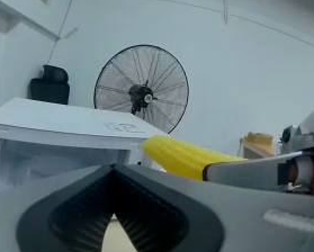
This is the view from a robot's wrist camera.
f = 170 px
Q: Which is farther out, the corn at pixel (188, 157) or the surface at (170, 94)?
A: The surface at (170, 94).
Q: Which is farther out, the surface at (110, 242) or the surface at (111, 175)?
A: The surface at (110, 242).
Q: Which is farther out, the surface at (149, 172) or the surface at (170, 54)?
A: The surface at (170, 54).
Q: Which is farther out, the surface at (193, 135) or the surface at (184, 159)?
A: The surface at (193, 135).
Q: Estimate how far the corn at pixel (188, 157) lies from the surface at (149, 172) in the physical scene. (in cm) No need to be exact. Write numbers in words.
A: Nine centimetres.
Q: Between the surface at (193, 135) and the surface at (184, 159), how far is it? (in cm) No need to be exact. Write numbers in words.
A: One hundred eighty centimetres.
